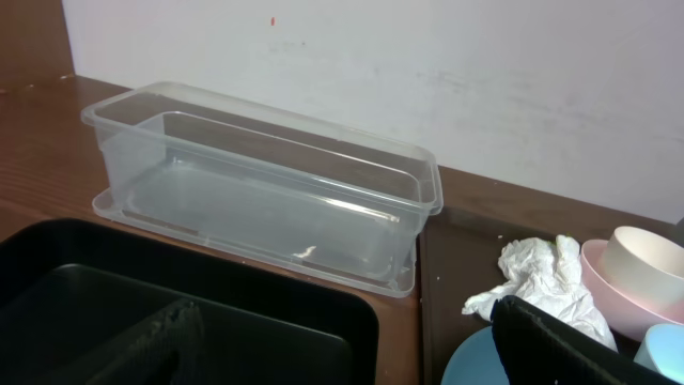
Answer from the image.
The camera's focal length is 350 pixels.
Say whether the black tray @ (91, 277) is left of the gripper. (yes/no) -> yes
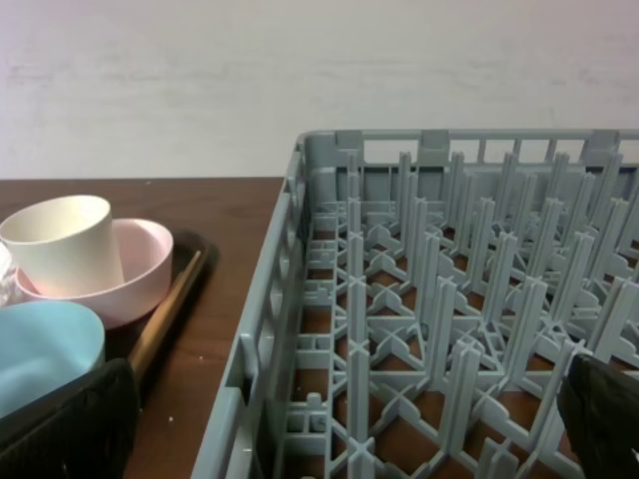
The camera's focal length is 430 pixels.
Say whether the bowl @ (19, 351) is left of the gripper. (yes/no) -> yes
